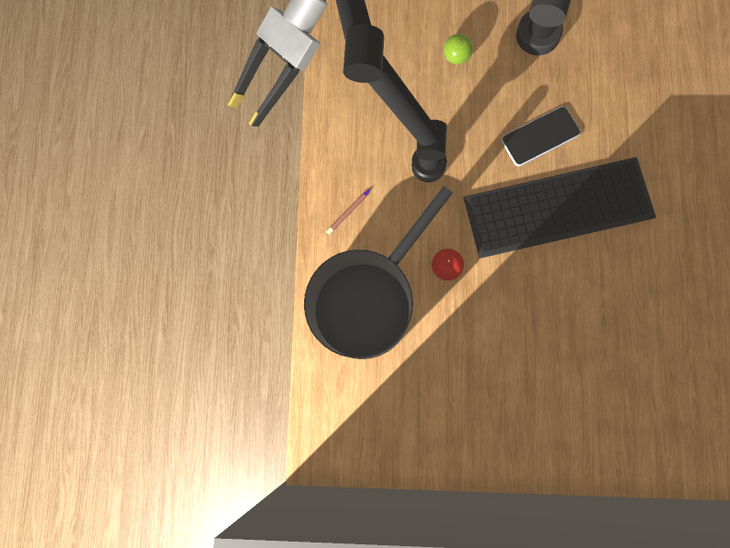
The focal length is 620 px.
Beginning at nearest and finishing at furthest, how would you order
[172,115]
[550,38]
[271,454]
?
[550,38] → [271,454] → [172,115]

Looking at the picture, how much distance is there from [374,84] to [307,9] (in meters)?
0.20

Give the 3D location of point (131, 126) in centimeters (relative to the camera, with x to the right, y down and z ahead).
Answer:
(-85.9, -54.0, 228.5)

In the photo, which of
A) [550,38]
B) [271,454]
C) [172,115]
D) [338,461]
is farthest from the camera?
[172,115]

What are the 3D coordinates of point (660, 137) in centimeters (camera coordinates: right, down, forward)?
(60.7, -28.1, 127.5)

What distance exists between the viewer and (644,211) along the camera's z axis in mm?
1232

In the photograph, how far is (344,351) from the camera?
123.1 centimetres

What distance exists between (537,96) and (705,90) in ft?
1.13

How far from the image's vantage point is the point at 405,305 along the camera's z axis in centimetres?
124.0

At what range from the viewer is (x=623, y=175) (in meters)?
1.25

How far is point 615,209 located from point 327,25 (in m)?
0.73

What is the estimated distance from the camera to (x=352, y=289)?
4.108 ft

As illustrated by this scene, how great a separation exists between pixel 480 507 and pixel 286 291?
1.25m

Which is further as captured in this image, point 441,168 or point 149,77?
point 149,77

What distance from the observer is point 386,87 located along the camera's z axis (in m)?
0.92

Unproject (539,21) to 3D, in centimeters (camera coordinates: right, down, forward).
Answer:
(34.3, -49.4, 121.8)

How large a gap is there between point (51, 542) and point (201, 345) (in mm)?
792

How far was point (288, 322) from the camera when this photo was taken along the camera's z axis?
2121mm

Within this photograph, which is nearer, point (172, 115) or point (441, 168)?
point (441, 168)

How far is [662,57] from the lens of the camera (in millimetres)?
1306

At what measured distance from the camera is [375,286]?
1250 millimetres

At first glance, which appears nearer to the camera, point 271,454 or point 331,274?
point 331,274

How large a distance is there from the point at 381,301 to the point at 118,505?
1.36 meters
